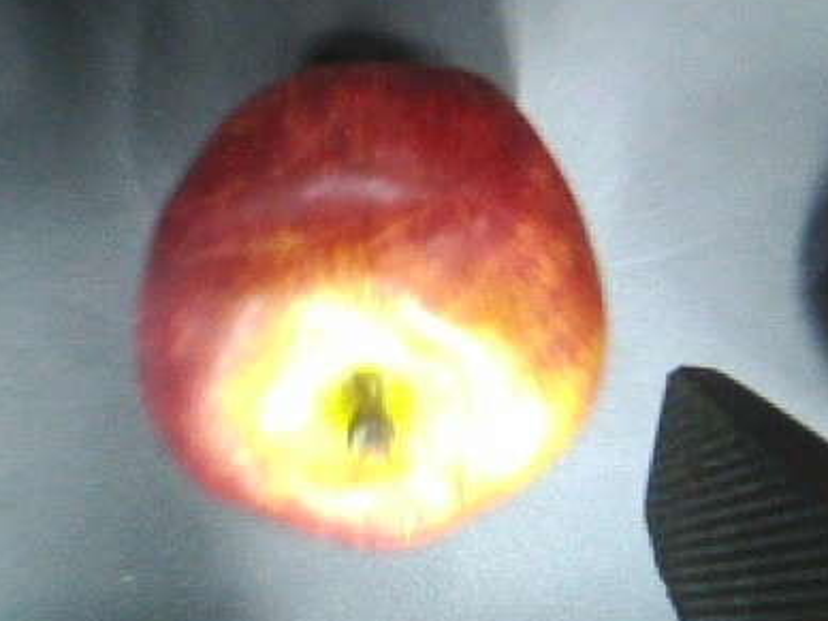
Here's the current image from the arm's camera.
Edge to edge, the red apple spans 6.9 centimeters.
